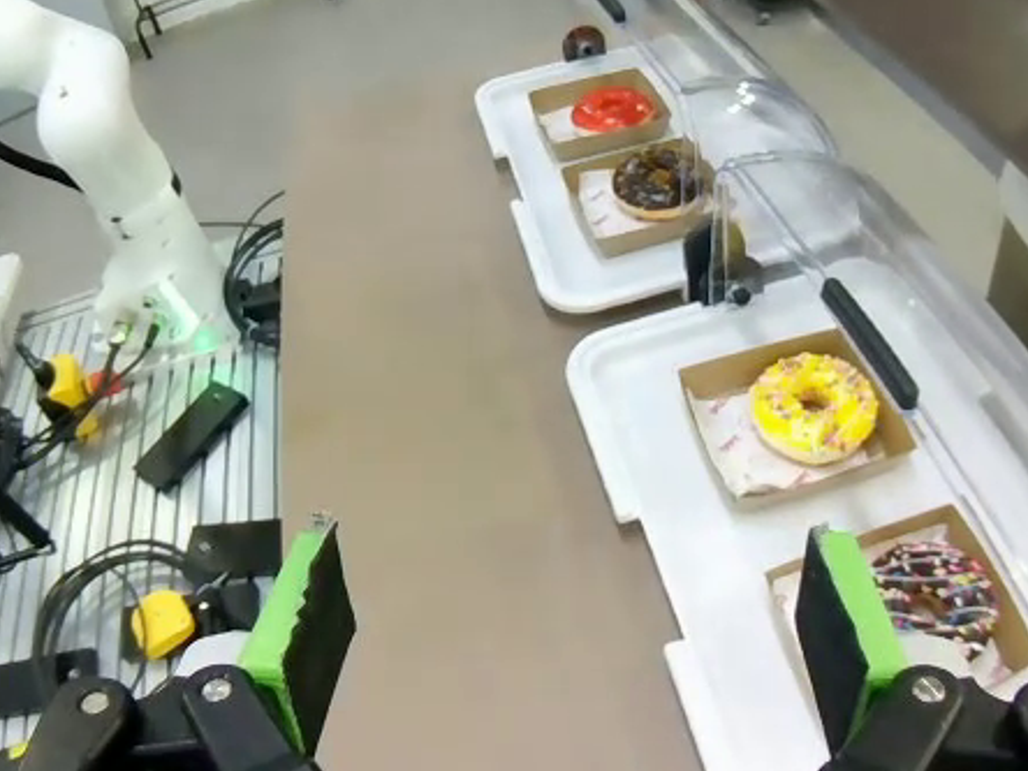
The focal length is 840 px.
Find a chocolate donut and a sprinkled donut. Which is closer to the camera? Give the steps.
Chocolate donut: at (658, 184), depth ≈ 81.9 cm
Sprinkled donut: at (936, 586), depth ≈ 46.2 cm
Depths: 46.2 < 81.9
Answer: sprinkled donut
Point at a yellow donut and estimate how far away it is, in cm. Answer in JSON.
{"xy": [813, 401], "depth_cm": 60.1}
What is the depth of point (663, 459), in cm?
61.4
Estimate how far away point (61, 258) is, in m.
2.500
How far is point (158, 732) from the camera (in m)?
0.090
